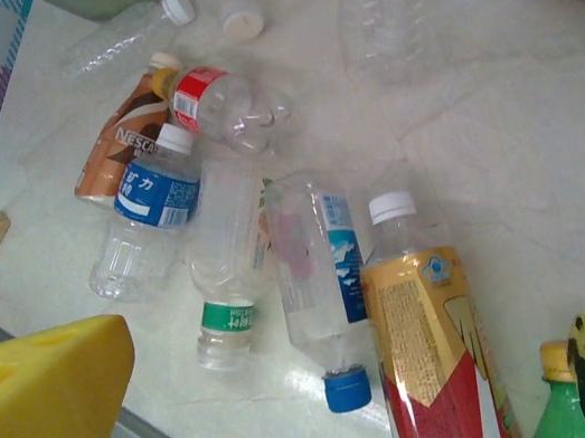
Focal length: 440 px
If the wrist turned the camera away from the green bottle at (x=562, y=420), would it be turning left or right?
(A) left
(B) right
Answer: (A)
If someone blew on the green bottle at (x=562, y=420) from the side facing the middle of the photo, which way would it drift in the image, right or left?
(A) left
(B) right
Answer: (B)
